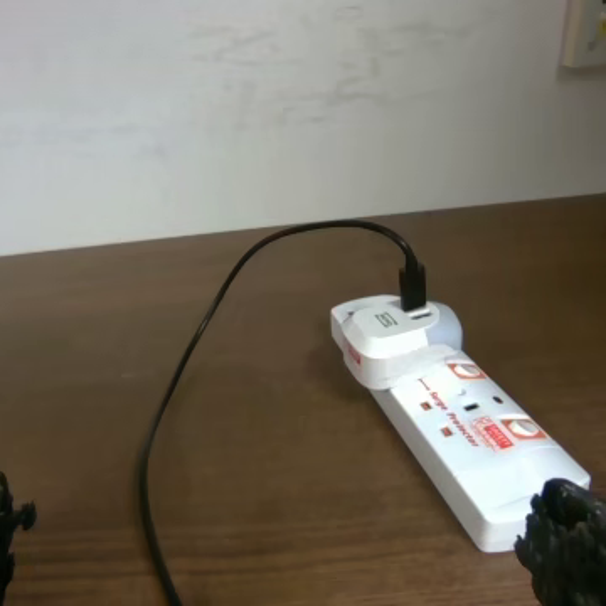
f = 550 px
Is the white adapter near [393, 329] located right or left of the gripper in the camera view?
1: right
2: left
1: right
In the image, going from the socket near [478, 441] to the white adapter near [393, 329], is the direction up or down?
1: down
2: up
2: up
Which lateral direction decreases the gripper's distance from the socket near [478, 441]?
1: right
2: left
1: right
